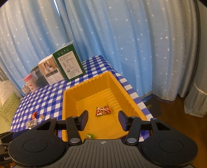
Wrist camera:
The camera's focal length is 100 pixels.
How far back from the lens is the orange tray at (66, 101)?
approx. 340 mm

Camera distance of the green-wrapped candy at (90, 135)?
approx. 259 mm

How far is the red-wrapped candy at (103, 110) from where the picture was taken?
approx. 319 mm

Compared to the point at (69, 108), how much farther from the lens is the point at (166, 101)?
approx. 732 mm

How far apart, point to point, are the green-wrapped candy at (90, 135) and the red-wrapped candy at (103, 110)?
approx. 95 mm

Distance, the orange tray at (66, 101) to the point at (166, 101)?
approx. 1207 mm

Find the distance between the point at (54, 22) and the camera.
approx. 554 mm

How far does the camera sit from the point at (45, 118)?
approx. 394 mm

